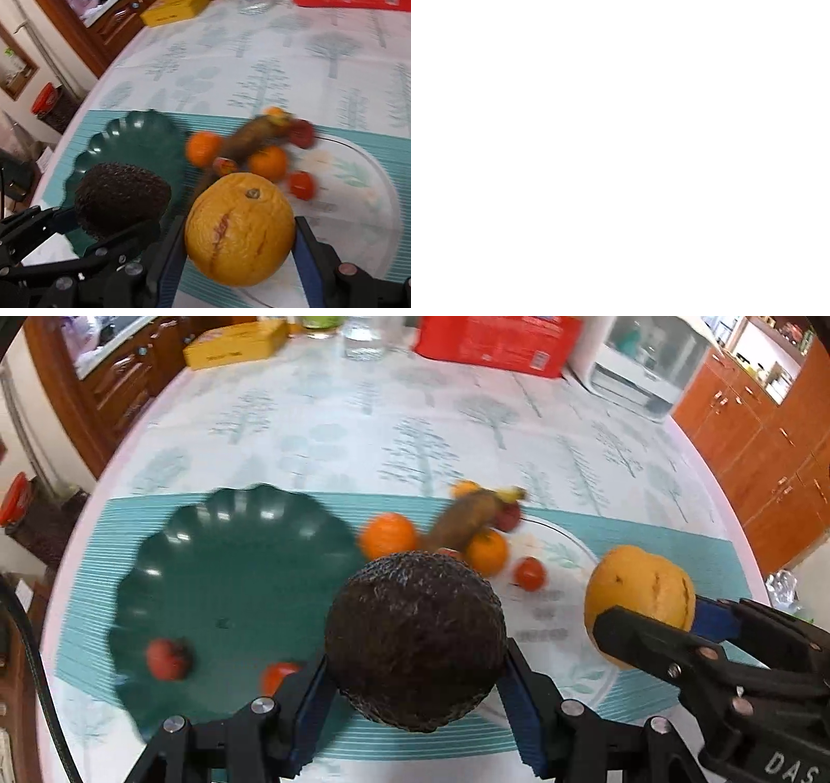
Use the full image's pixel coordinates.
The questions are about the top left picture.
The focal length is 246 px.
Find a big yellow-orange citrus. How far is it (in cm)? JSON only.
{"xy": [240, 229], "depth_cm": 9.7}
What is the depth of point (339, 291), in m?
0.069
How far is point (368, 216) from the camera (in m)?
0.218
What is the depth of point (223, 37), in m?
0.457
